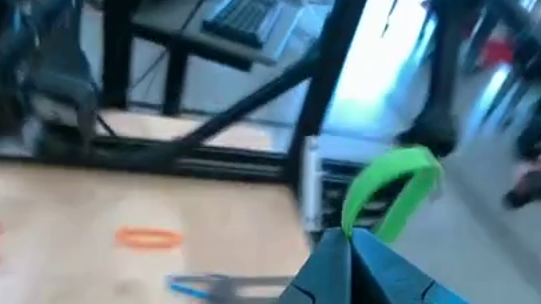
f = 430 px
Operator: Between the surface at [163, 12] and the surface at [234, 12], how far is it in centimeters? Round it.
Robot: 18 centimeters
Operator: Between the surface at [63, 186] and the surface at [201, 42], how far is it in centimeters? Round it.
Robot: 54 centimeters
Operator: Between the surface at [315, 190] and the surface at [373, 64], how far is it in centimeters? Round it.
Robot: 361 centimeters
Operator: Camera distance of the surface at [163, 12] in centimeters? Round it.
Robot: 110 centimeters
